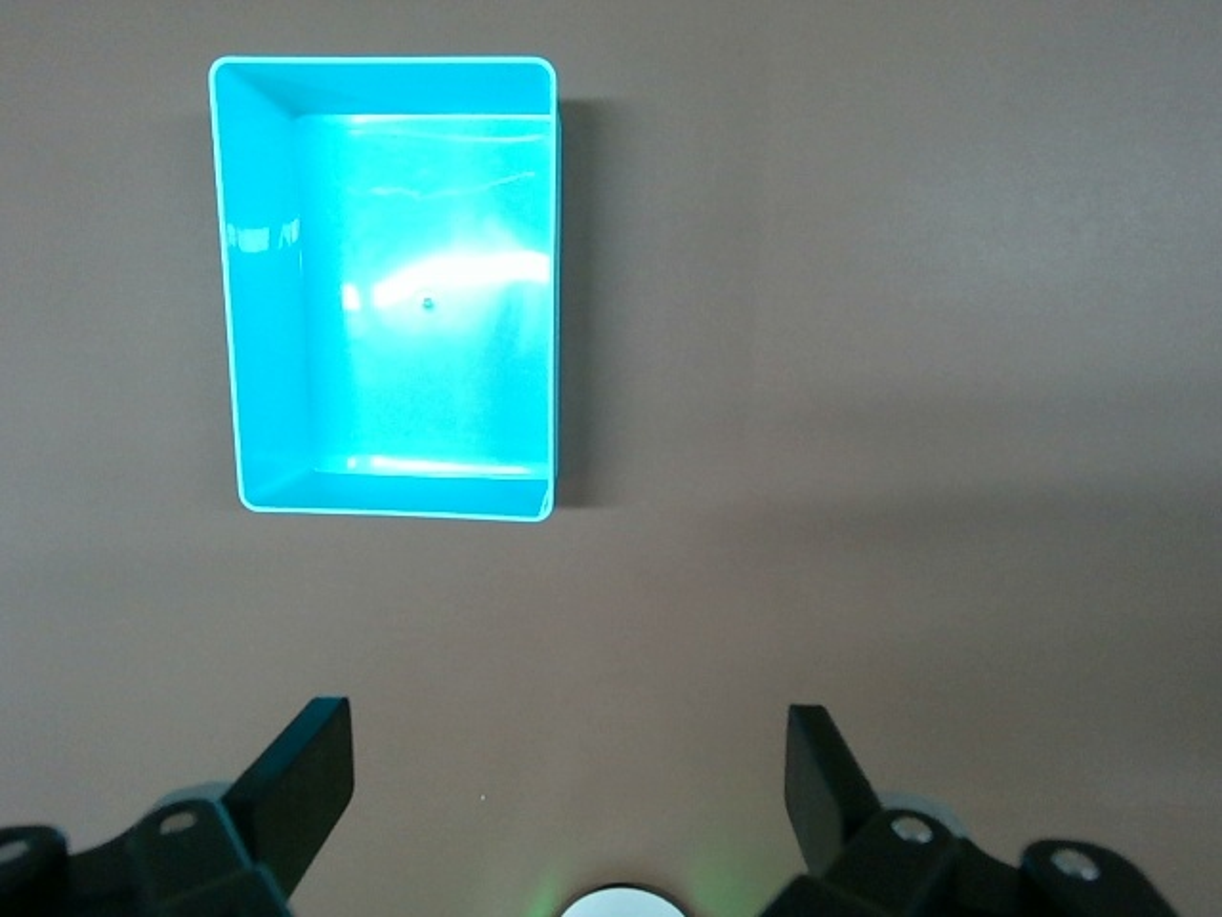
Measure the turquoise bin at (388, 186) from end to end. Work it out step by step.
Physical size: about 32.7 cm
Endpoints: (384, 58), (384, 512)
Size in pixels = 512 - 58 = 454 px
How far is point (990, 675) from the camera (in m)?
0.659
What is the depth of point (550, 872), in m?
0.715
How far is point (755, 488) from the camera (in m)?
0.639
